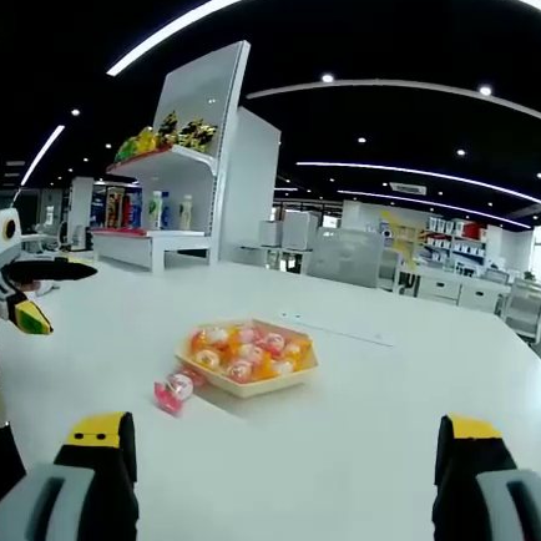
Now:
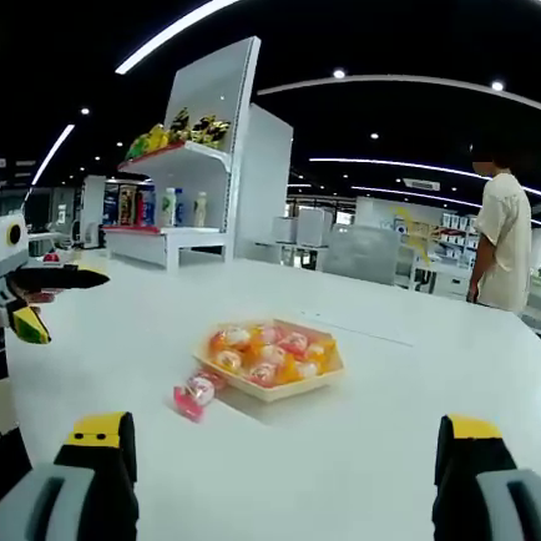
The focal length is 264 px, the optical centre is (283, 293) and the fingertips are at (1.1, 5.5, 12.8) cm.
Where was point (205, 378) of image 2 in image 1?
[185, 375]
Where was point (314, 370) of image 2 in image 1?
[289, 368]
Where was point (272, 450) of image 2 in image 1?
[247, 443]
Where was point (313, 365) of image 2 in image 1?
[288, 363]
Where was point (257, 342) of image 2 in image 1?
[235, 341]
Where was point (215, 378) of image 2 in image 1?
[193, 375]
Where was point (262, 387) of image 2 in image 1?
[238, 383]
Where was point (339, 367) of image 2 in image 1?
[314, 365]
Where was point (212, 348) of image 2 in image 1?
[192, 347]
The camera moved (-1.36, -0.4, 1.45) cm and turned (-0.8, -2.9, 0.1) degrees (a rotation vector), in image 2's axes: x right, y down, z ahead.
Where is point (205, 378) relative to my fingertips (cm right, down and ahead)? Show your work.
In image 1: (185, 375)
Lens distortion: too large to triangulate
Depth by eye ≈ 29.3 cm
Right of the camera ≈ -9.3 cm
Down from the camera ≈ 10.2 cm
Offset = (right, down, depth) − fingertips = (-9.3, 10.2, 29.3) − (1.1, 5.5, 12.8) = (-10.4, 4.7, 16.5) cm
If I closed now, would that point be between the fingertips? no
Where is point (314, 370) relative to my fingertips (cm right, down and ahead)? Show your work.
In image 1: (289, 368)
Lens distortion: small
With the camera's turn undone = (289, 368) rotated by (0.8, 2.9, -0.1) degrees = (302, 364)
Disparity in x = 302 − 314 = -12 px
Pixels from centre = 302 − 283 = 19 px
Depth = (focal length × move right − pixels from centre × move ahead) ÷ disparity = (264 × (-1.36) − 19 × 1.45) ÷ (-12) = (-359.04 − 27.55) ÷ (-12) = -386.59 ÷ (-12) = 32.2 cm
Right of the camera ≈ 3.9 cm
Down from the camera ≈ 9.8 cm
Offset = (right, down, depth) − fingertips = (3.9, 9.8, 32.2) − (1.1, 5.5, 12.8) = (2.8, 4.3, 19.4) cm
If I closed now, would that point be between the fingertips? no
